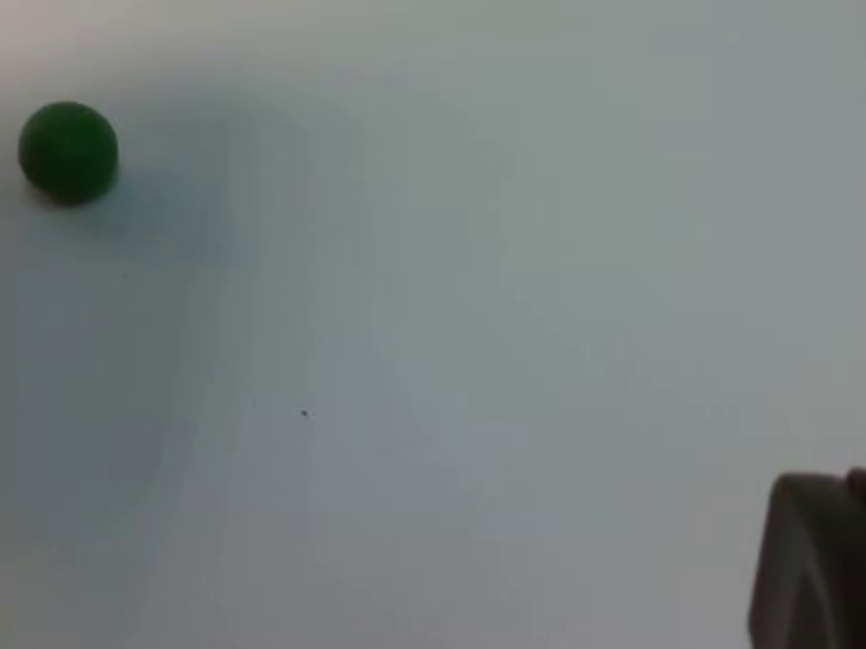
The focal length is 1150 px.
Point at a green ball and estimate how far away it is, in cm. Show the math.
Location: (66, 142)
Endpoints: (68, 102), (68, 202)
Apparent span = 202 - 102 = 100 px
True span ≈ 4.4 cm
Distance from the camera = focal length · true span / apparent span = 1150 · 4.4 / 100 = 50.6 cm
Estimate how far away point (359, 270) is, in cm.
48.9
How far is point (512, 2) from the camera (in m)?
0.609
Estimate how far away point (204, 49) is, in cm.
59.6
